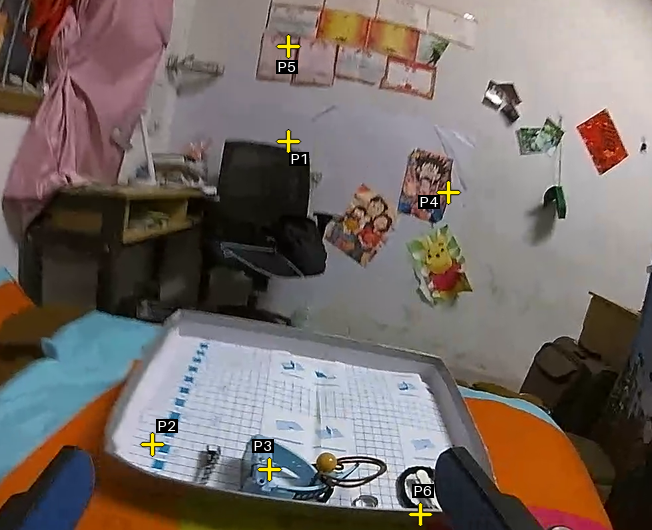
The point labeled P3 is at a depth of 27.5 cm.
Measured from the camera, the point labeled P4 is 211.2 cm away.
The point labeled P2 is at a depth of 30.6 cm.
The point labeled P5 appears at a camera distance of 201.1 cm.
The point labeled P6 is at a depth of 27.7 cm.
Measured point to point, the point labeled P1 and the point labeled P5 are 55.6 cm apart.
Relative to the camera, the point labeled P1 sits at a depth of 209.3 cm.
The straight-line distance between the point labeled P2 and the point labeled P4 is 205.5 cm.
